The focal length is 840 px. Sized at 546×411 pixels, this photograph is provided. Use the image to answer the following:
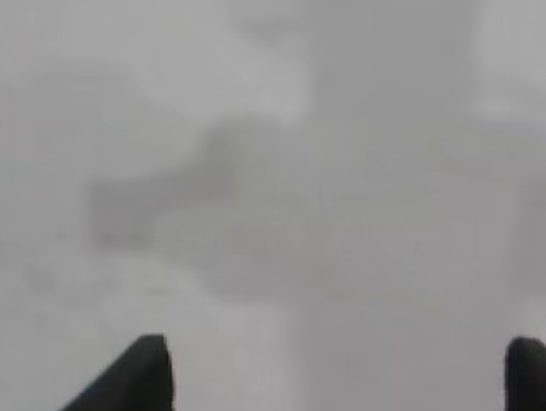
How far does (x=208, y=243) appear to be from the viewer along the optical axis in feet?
0.855

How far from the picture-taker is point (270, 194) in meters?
0.254

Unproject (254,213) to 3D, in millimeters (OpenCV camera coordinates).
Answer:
(-6, 2, 257)

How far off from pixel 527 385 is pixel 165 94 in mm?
164

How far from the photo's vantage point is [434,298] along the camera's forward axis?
0.256 m

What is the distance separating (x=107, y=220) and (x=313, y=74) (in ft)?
0.255

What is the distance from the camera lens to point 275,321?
0.264 meters

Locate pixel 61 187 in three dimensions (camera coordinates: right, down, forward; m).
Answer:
(-0.063, -0.006, 0.259)

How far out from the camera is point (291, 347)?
26.5 centimetres

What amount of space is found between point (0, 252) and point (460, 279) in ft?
0.461

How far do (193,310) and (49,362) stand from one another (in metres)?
0.049

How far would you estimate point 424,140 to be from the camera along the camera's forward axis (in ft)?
0.795

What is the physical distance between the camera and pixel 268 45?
0.239 meters

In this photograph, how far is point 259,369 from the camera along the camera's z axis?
10.55 inches

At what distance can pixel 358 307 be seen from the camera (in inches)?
10.24

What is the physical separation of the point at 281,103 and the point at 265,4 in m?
0.029

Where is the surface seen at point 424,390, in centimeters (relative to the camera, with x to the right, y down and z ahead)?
(4.8, 5.8, 26.3)

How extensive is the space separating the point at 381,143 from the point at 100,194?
0.086m
